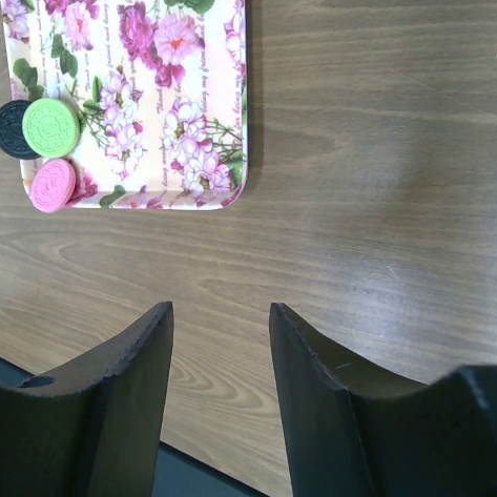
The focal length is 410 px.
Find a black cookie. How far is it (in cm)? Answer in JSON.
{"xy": [8, 133], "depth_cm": 32.5}
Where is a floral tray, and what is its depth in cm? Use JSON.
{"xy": [148, 65], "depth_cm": 27.3}
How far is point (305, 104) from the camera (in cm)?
22.9
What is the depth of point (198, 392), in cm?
31.0
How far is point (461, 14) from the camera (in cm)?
18.4
